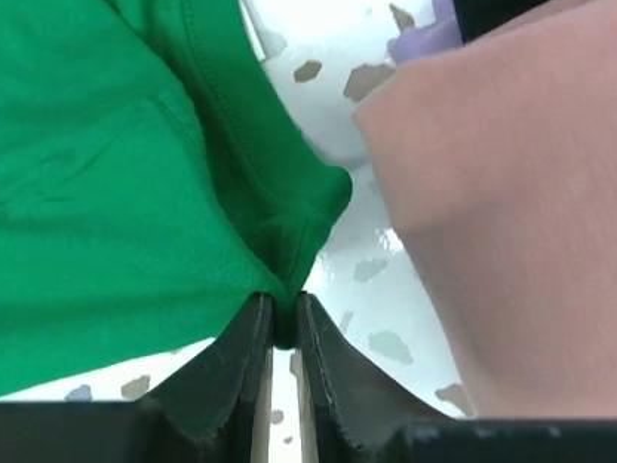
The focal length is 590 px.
the depth at the spot at 601,364?
[1] 35 millimeters [2] 66 millimeters [3] 126 millimeters [4] 240 millimeters
Answer:
[3]
What is the true 3D distance from the spot at 594,322 to the spot at 236,125?
[1] 118 millimeters [2] 432 millimeters [3] 226 millimeters
Answer:
[1]
Need to know the nearer one: the spot at 502,91 or the spot at 392,36.
[1] the spot at 392,36 [2] the spot at 502,91
Answer:
[2]
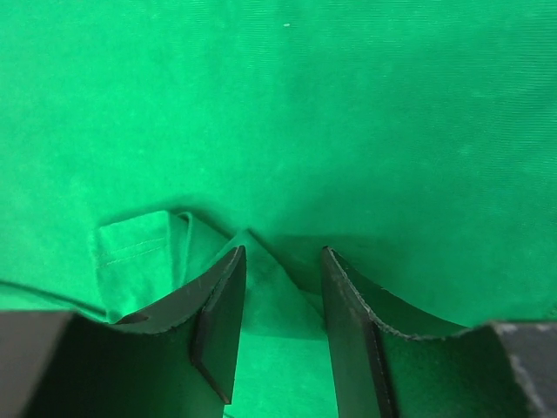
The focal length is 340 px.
the depth at the spot at 365,97?
[1] 14 millimeters [2] 29 millimeters [3] 60 millimeters [4] 124 millimeters
Answer:
[4]
What is the true 3D distance from the spot at 176,313 to the spot at 256,340?
[1] 218 millimeters [2] 110 millimeters
Answer:
[2]
Need to know the nearer one: the spot at 270,367 or the spot at 48,286.
[1] the spot at 270,367 [2] the spot at 48,286
Answer:
[1]
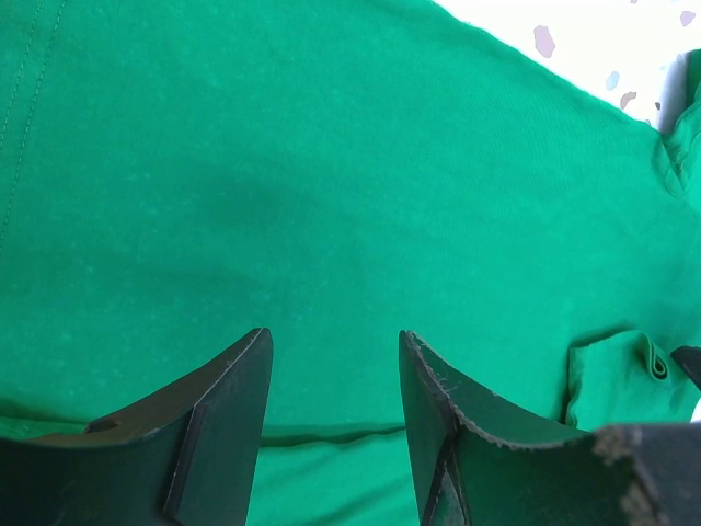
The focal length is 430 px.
the depth at the spot at 311,160?
[1] 97 millimeters [2] 959 millimeters [3] 208 millimeters [4] 446 millimeters
Answer:
[3]
What is the true 3D distance from the spot at 514,432 to the spot at 632,327?
[1] 367 millimeters [2] 807 millimeters
Answer:
[1]
Need to know the nearer one: the spot at 177,34 or the spot at 514,432.
[1] the spot at 514,432 [2] the spot at 177,34
Answer:
[1]
